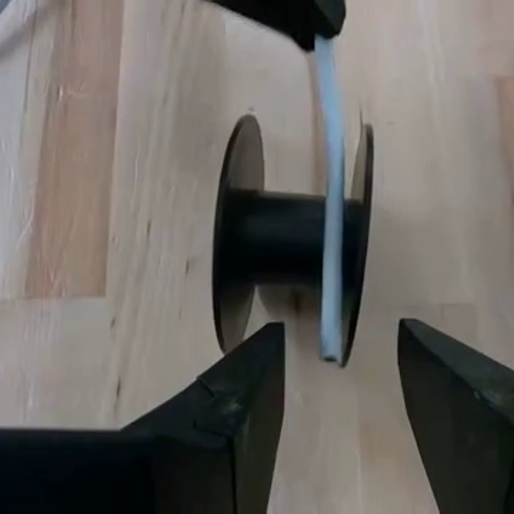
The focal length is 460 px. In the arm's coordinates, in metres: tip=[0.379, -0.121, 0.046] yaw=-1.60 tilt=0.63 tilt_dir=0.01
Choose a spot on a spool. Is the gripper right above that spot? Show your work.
Spool: at (291, 234)
Spot straight below the gripper: (329, 358)
Error right in the picture ≈ -0.011 m
Error up in the picture ≈ 0.031 m
Picture right, in the arm's axes = (cos(yaw), sin(yaw)) = (cos(-1.60), sin(-1.60)) = (-0.029, -1.000)
Picture up, in the arm's axes = (-sin(yaw), cos(yaw)) = (1.000, -0.029)
Move = error right * picture right + error up * picture up = -0.011 * (-0.029, -1.000) + 0.031 * (1.000, -0.029) = (0.031, 0.010) m
New position = tip + move = (0.379, -0.121) + (0.031, 0.010) = (0.410, -0.111) m
Length of the move = sqrt(0.031^2 + 0.010^2) = 0.033 m
Lined up (within 0.02 m)? 0.033 >= 0.02, so no
